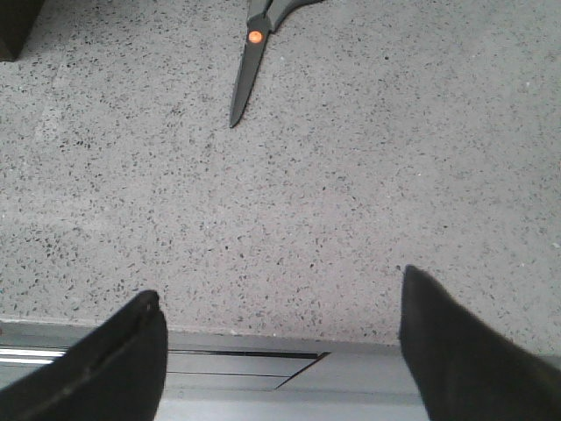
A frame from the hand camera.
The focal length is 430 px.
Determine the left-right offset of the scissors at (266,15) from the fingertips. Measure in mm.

Left: 14 millimetres

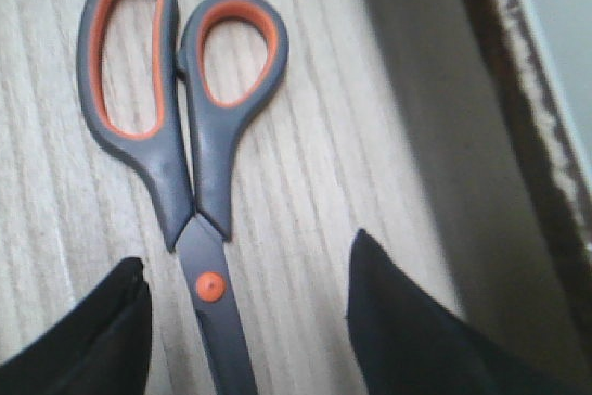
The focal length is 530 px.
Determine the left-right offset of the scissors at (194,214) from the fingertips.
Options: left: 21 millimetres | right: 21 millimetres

left: 21 millimetres

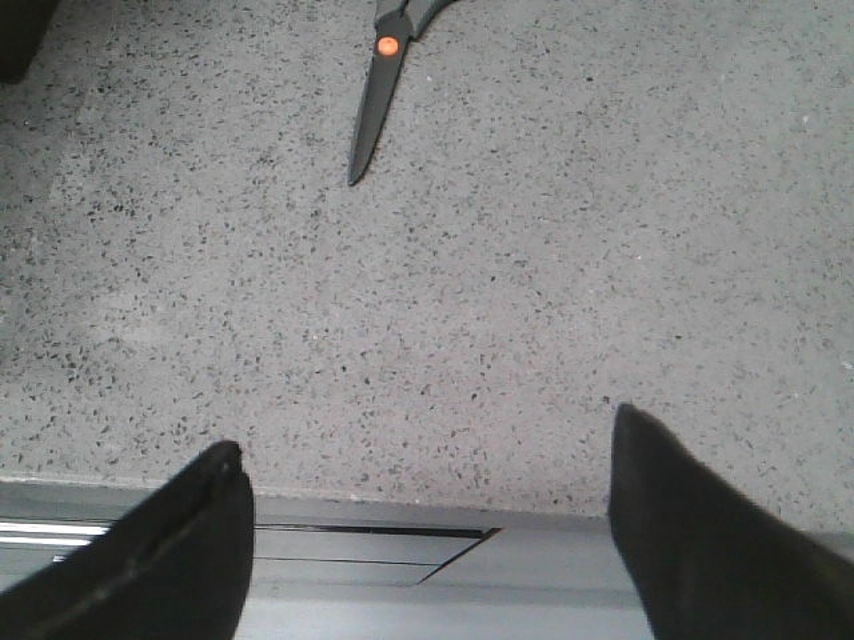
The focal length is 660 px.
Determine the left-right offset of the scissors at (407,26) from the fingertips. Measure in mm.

Left: 13 millimetres

